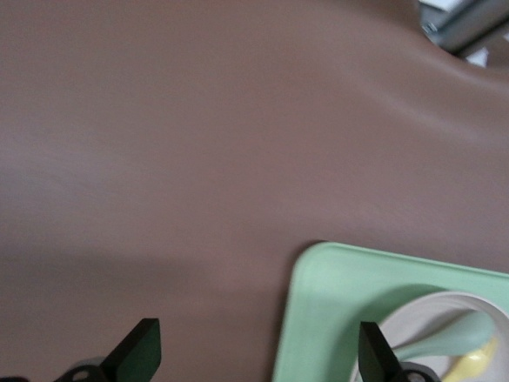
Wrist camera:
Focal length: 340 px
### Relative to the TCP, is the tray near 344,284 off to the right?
yep

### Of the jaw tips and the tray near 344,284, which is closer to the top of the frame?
the tray near 344,284

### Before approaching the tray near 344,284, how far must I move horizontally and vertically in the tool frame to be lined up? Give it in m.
right 0.071m; down 0.021m

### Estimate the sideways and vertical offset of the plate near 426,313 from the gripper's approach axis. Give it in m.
right 0.152m; down 0.050m

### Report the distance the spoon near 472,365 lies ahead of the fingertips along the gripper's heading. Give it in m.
0.158m

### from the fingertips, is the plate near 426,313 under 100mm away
nope

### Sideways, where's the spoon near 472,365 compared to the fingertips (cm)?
right 20.0cm

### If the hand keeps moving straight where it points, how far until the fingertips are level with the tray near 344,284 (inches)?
6.2in

